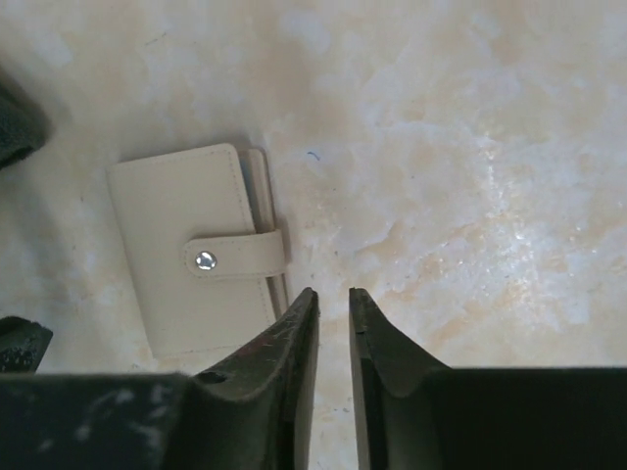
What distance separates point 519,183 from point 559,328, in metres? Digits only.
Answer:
0.077
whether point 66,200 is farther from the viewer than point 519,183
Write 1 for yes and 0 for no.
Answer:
1
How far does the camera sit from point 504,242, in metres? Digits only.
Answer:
0.199
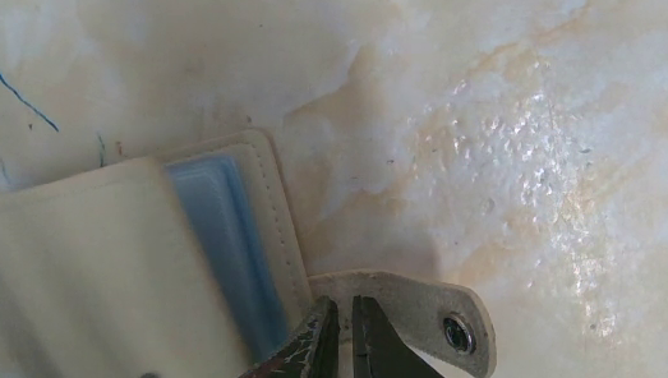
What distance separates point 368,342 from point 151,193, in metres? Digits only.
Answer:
0.073
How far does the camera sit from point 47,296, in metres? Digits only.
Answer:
0.156
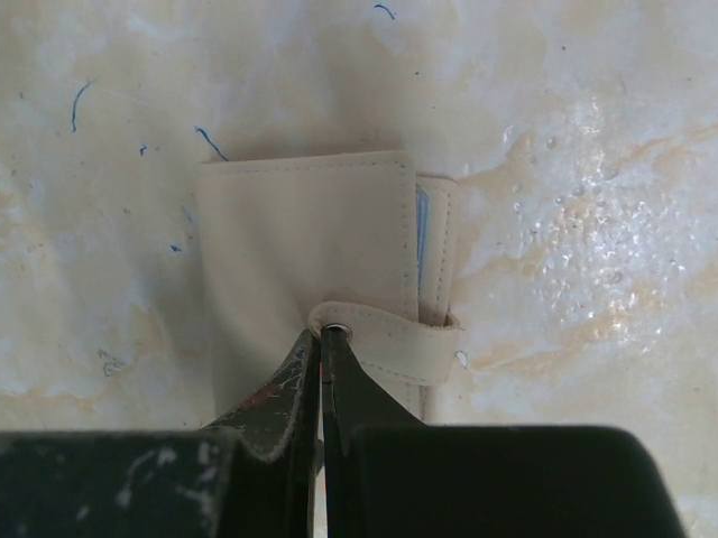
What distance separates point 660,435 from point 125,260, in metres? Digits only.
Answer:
0.192
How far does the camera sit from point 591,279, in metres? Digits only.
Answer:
0.147
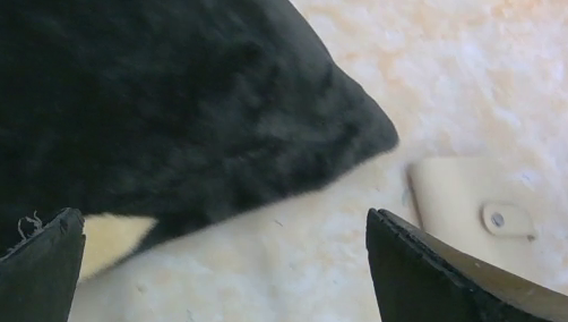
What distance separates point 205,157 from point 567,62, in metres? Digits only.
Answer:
0.410
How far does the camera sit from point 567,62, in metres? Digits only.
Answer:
0.494
